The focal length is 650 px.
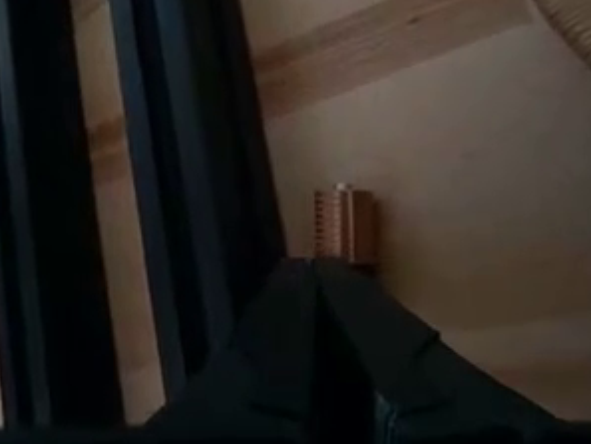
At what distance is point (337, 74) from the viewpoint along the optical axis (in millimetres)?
123

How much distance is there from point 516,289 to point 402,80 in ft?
0.133

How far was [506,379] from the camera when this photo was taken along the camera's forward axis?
0.351ft

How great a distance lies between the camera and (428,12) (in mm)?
113

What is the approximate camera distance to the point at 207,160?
119mm

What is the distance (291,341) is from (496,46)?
6.3 cm

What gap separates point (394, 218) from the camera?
0.117m

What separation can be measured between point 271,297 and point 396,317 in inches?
0.65

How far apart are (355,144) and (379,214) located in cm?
1.4

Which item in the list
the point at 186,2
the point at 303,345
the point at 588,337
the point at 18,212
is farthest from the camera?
the point at 18,212

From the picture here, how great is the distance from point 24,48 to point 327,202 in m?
0.092

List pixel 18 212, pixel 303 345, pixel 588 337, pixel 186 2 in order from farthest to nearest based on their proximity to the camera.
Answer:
1. pixel 18 212
2. pixel 186 2
3. pixel 588 337
4. pixel 303 345

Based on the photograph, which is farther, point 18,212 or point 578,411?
point 18,212

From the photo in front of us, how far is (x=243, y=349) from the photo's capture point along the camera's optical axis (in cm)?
7.3

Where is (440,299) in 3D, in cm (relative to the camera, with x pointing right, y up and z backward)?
(2.4, -1.3, -11.3)

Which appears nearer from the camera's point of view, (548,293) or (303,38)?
(548,293)

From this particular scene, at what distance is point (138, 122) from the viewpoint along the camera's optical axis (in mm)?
126

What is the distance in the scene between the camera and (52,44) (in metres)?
0.163

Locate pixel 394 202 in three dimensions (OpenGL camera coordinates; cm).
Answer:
(1.7, 0.4, -11.7)

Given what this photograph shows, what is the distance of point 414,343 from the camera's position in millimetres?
76

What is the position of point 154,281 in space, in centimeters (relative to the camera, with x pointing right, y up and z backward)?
(-2.8, -1.1, -12.4)

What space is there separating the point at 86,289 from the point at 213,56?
0.222 feet

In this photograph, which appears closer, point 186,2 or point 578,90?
point 578,90
